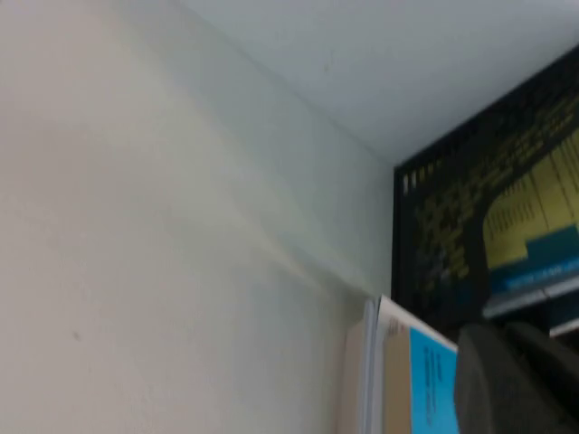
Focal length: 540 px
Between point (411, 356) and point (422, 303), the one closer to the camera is point (411, 356).
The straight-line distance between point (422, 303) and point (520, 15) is 0.284 m.
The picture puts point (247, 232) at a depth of 0.452 m.
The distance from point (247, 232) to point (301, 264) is 0.059 m.
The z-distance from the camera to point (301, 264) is 0.475 m.
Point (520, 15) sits 0.514 m from the camera.
